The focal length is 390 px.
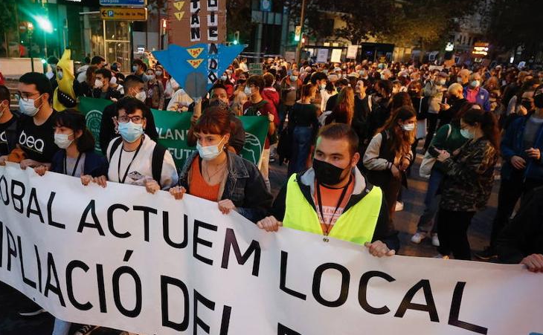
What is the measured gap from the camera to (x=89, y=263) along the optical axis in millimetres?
2509

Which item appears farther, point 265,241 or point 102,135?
point 102,135

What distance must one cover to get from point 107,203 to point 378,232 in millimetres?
1658

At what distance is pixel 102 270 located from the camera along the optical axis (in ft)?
8.20

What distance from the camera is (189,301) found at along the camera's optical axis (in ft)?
7.89

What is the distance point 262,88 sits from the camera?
7932 millimetres

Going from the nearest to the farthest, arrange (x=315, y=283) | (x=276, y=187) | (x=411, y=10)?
(x=315, y=283) < (x=276, y=187) < (x=411, y=10)

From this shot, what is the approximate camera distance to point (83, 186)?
2.48 meters

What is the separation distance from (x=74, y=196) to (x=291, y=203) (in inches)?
57.2

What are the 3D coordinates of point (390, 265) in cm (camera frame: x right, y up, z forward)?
(54, -46, 198)

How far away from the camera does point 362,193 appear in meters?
2.23

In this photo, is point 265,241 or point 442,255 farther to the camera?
point 442,255

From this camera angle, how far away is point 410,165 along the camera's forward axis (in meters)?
4.42

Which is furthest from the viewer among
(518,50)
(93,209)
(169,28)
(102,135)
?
(518,50)

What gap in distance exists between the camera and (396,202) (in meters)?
4.70

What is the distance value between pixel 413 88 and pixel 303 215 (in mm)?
9772

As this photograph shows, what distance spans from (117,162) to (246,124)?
238cm

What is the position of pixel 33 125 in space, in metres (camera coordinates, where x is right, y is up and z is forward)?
(-2.08, 0.36, 3.12)

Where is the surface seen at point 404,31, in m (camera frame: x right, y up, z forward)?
(12.64, 13.42, 40.14)

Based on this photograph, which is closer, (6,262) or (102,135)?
(6,262)

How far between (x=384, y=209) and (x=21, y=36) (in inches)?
1360

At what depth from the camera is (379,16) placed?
35.7 meters

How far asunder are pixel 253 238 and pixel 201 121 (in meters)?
0.84
